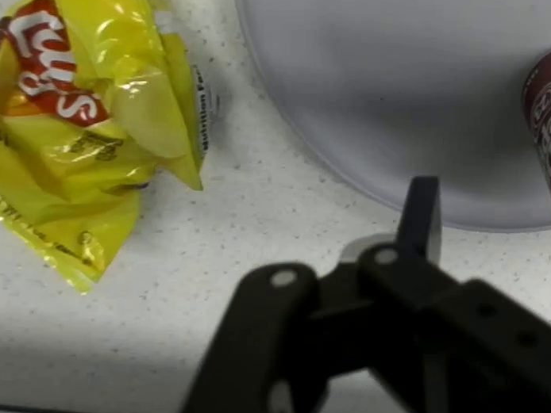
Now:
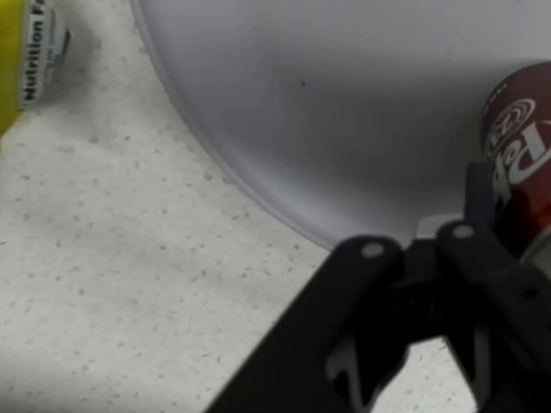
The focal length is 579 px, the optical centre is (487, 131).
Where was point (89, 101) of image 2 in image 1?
[229, 140]
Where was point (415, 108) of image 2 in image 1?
[467, 103]
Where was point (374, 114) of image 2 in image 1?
[437, 112]
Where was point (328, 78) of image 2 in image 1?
[399, 92]
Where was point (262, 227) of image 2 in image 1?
[367, 209]
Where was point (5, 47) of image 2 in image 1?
[189, 117]
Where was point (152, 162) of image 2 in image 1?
[280, 176]
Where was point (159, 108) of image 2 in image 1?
[280, 135]
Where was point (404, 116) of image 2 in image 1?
[460, 110]
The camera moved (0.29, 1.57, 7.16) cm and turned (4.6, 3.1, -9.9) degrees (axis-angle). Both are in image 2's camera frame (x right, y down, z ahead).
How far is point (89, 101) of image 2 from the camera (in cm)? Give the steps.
Same point in image 1: (229, 140)
Lens distortion: small
Without the rotation = (229, 140) rotated by (-4.6, -3.1, 9.9) degrees = (189, 139)
Shift in x = 189 - 89 = 100 px
Pixels from centre = 189 - 487 = -298 px
Depth = (focal length * move right - pixels from centre * move ahead) / shift = (579 * 0.29 - (-298) * 7.16) / 100 = (167.91 - (-2133.68)) / 100 = 2301.59 / 100 = 23.0 cm
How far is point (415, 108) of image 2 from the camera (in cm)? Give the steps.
Same point in image 1: (467, 103)
Lens distortion: small
Without the rotation = (467, 103) rotated by (-4.6, -3.1, 9.9) degrees = (437, 144)
Shift in y = 144 - 108 = 36 px
Pixels from centre = 144 - 131 = 13 px
Depth = (focal length * move down - pixels from centre * move ahead) / shift = (579 * 1.57 - 13 * 7.16) / 36 = (909.03 - 93.08) / 36 = 815.95 / 36 = 22.7 cm
